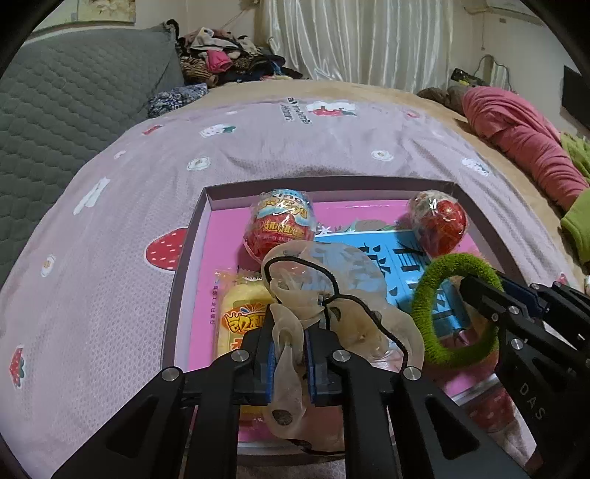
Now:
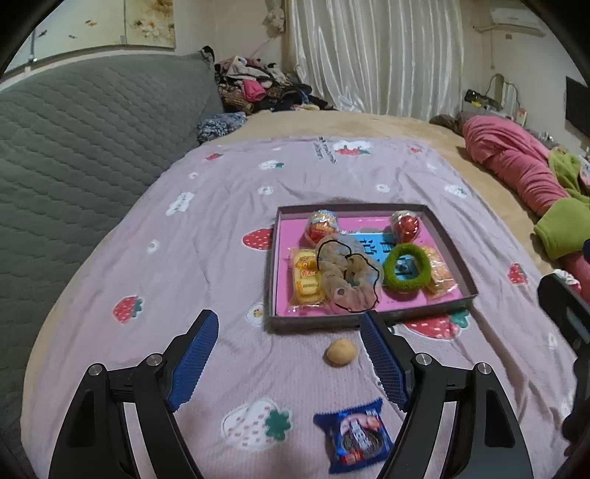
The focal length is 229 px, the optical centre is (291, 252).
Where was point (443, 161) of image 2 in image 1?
[448, 130]
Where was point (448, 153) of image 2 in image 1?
[449, 123]
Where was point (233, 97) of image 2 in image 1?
[196, 69]
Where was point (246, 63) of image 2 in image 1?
[213, 35]
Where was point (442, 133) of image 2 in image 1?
[435, 105]
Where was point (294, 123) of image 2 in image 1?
[261, 90]
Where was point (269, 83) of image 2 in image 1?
[237, 53]
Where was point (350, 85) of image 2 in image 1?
[329, 58]
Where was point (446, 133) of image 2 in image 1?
[438, 106]
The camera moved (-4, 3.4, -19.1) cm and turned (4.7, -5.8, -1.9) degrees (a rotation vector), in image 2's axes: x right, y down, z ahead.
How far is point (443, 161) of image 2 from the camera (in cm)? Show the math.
Same point in image 1: (448, 130)
Lens distortion: too large to triangulate
Depth: about 62.9 cm
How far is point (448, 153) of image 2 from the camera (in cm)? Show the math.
Same point in image 1: (449, 123)
Lens distortion: too large to triangulate
Depth: about 75.0 cm
